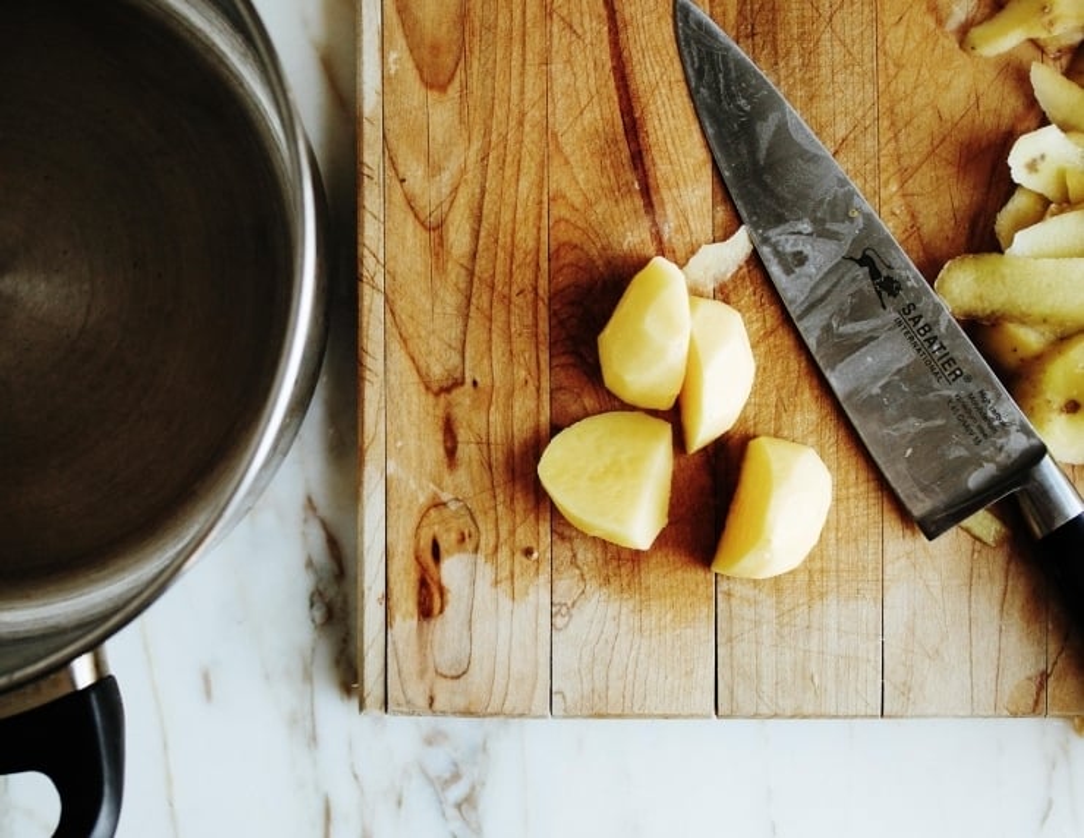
I need the length of the peeled potato at <715, 372>. Give it in centimetres. Spell it out.
Answer:
Five centimetres
